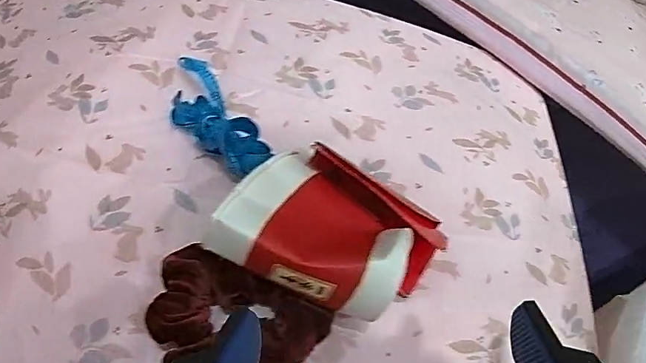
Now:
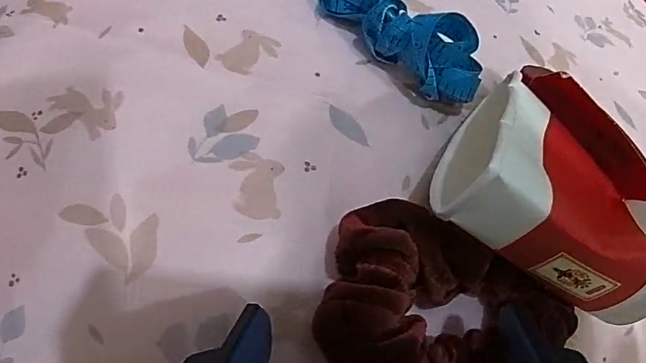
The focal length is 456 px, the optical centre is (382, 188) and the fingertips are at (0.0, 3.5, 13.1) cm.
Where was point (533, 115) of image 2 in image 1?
[285, 179]
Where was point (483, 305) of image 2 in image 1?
[268, 307]
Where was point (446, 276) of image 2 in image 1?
[227, 288]
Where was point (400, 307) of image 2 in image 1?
[189, 304]
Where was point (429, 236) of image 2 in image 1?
[211, 263]
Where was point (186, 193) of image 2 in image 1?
[87, 249]
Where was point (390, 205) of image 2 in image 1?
[192, 247]
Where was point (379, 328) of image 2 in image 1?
[170, 314]
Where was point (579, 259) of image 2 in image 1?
[292, 269]
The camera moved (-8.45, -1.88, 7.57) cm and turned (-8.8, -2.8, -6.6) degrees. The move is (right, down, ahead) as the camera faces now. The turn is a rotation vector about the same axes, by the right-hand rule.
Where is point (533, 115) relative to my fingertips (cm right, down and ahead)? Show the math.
Same point in image 1: (285, 179)
Lens distortion: small
With the camera's turn undone = (285, 179) rotated by (8.8, 2.8, 6.6) degrees = (312, 99)
Shift in x = 312 - 533 = -221 px
Pixels from centre = 312 - 382 = -70 px
Depth = (focal length * move right - pixels from centre * move ahead) / shift = (456 * (-8.45) - (-70) * 7.57) / (-221) = (-3853.2 - (-529.9)) / (-221) = -3323.3 / (-221) = 15.0 cm
Right of the camera ≈ 5.2 cm
Down from the camera ≈ -2.5 cm
Offset = (right, down, depth) - fingertips = (5.2, -2.5, 15.0) - (0.0, 3.5, 13.1) = (5.2, -6.0, 1.9) cm
Would the fingertips close on that exact spot? no
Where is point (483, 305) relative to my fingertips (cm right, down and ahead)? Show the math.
Same point in image 1: (268, 307)
Lens distortion: small
With the camera's turn undone = (268, 307) rotated by (8.8, 2.8, 6.6) degrees = (285, 222)
Shift in x = 285 - 483 = -198 px
Pixels from centre = 285 - 382 = -97 px
Depth = (focal length * move right - pixels from centre * move ahead) / shift = (456 * (-8.45) - (-97) * 7.57) / (-198) = (-3853.2 - (-734.29)) / (-198) = -3118.91 / (-198) = 15.8 cm
Right of the camera ≈ 3.6 cm
Down from the camera ≈ 4.2 cm
Offset = (right, down, depth) - fingertips = (3.6, 4.2, 15.8) - (0.0, 3.5, 13.1) = (3.6, 0.7, 2.7) cm
Would the fingertips close on that exact spot? no
